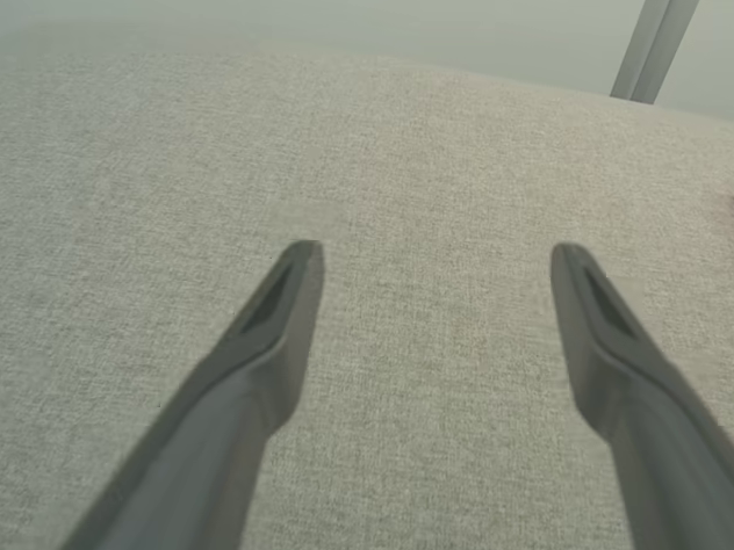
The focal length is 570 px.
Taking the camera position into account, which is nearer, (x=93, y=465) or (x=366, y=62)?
(x=93, y=465)

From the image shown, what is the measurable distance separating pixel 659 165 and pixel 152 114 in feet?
1.030

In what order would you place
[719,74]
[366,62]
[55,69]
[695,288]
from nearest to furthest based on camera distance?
[695,288], [55,69], [366,62], [719,74]

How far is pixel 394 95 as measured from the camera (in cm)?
38.4

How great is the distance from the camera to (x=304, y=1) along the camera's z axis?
0.724m

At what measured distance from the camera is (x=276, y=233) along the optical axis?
0.864 ft

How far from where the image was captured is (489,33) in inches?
28.28

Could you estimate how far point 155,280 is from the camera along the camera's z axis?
239mm

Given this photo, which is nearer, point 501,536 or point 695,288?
point 501,536

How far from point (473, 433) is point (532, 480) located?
2.5cm

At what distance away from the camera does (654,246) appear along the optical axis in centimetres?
27.8

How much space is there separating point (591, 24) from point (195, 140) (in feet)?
1.968

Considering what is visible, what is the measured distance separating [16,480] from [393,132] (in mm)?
249

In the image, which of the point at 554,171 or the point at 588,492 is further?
the point at 554,171

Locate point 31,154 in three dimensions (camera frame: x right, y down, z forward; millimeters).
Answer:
(-169, -61, 296)

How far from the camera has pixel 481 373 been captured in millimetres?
219

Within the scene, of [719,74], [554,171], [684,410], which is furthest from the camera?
[719,74]

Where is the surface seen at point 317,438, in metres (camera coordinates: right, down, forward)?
(-0.016, 0.055, 0.198)

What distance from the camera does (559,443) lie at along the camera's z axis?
20.1 centimetres

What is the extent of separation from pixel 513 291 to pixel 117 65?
308mm

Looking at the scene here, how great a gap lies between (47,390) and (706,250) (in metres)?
0.301

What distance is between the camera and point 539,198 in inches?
11.80

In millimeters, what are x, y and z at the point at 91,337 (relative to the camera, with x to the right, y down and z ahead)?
(-100, 22, 218)
